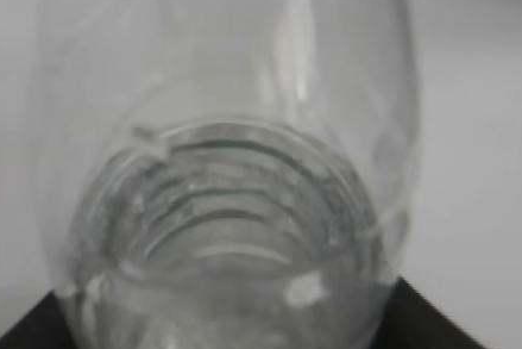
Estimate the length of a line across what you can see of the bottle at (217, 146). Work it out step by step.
True size ~ 15.6 cm
Edge pixels: (30, 146), (415, 146)
Size in pixels = 415 - 30 = 385 px
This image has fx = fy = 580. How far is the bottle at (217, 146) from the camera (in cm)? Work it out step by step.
Depth = focal length * true size / size in pixels = 580 * 15.6 / 385 = 23.5 cm
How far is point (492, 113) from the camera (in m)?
0.24
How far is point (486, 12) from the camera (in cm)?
30.6
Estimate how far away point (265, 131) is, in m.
0.24
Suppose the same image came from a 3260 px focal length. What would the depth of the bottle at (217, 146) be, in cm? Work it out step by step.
Depth = focal length * true size / size in pixels = 3260 * 15.6 / 385 = 132.1 cm
